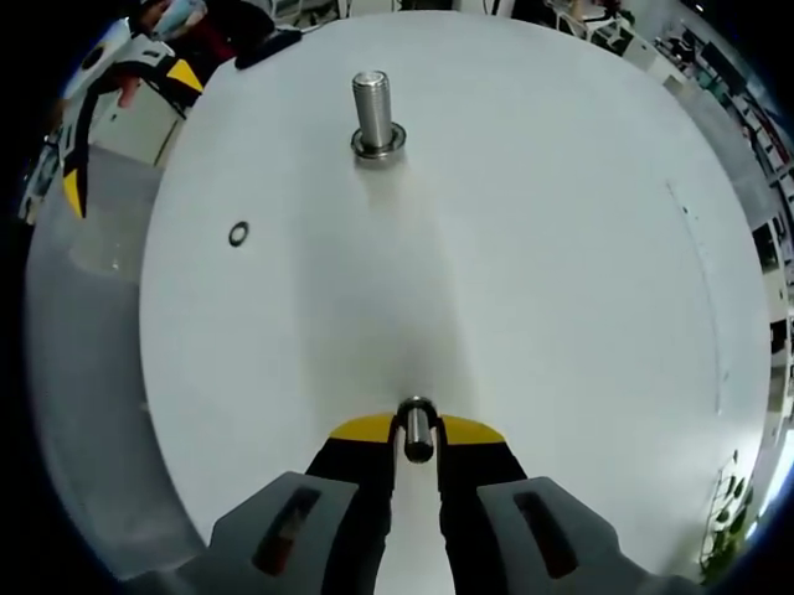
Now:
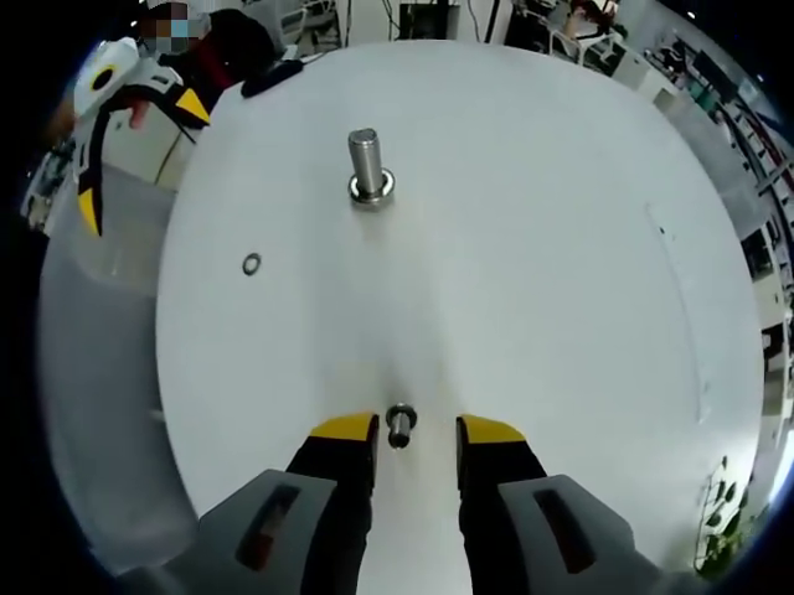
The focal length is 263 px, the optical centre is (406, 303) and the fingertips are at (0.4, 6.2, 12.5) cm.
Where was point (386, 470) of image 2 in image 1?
[404, 471]
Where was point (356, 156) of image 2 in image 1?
[362, 103]
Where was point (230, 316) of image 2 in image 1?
[216, 295]
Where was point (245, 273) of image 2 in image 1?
[231, 244]
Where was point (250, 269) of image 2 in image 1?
[237, 240]
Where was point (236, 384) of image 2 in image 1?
[223, 374]
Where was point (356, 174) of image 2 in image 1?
[361, 126]
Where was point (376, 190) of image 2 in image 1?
[384, 144]
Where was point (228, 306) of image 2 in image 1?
[215, 284]
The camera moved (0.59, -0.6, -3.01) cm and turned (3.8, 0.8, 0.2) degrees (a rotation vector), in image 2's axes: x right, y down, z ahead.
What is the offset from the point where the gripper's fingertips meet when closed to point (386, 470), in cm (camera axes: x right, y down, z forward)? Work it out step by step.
In image 1: (404, 471)
Lens distortion: significant, but it mostly cancels in the depth
Corrected for the turn = (404, 471) rotated by (-3.8, -0.8, -0.2) degrees = (401, 497)
Disparity in y = 497 − 470 = 27 px
Pixels from centre = 497 − 303 = 194 px
Depth = (focal length × move down − pixels from centre × move ahead) ÷ disparity = (263 × (-0.6) − 194 × (-3.01)) ÷ 27 = (-157.8 − (-583.94)) ÷ 27 = 426.14 ÷ 27 = 15.8 cm
Right of the camera ≈ -1.4 cm
Down from the camera ≈ 11.8 cm
Offset = (right, down, depth) − fingertips = (-1.4, 11.8, 15.8) − (0.4, 6.2, 12.5) = (-1.8, 5.6, 3.3) cm
Would the fingertips close on that exact spot? no
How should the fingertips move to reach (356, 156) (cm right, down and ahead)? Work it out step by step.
In image 1: (362, 103)
Lens distortion: too large to triangulate
Depth by eye ≈ 15.0 cm
Right of the camera ≈ -3.2 cm
Down from the camera ≈ -9.5 cm
Offset = (right, down, depth) − fingertips = (-3.2, -9.5, 15.0) − (0.4, 6.2, 12.5) = (-3.6, -15.7, 2.5) cm
Would the fingertips close on that exact spot? no
